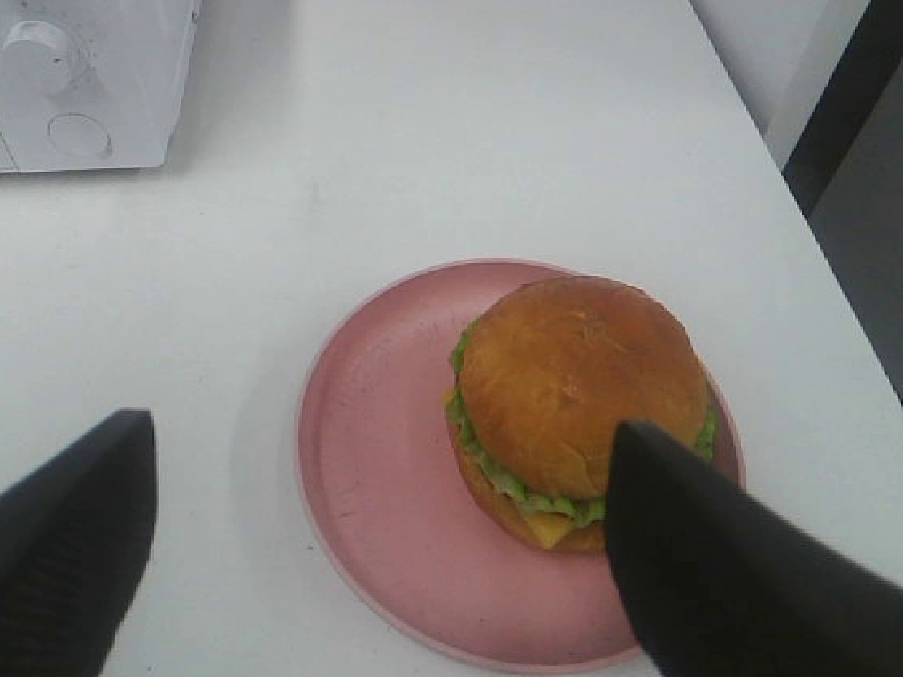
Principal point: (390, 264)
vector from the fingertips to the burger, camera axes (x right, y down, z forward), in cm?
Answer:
(6.8, 1.8, 19.3)
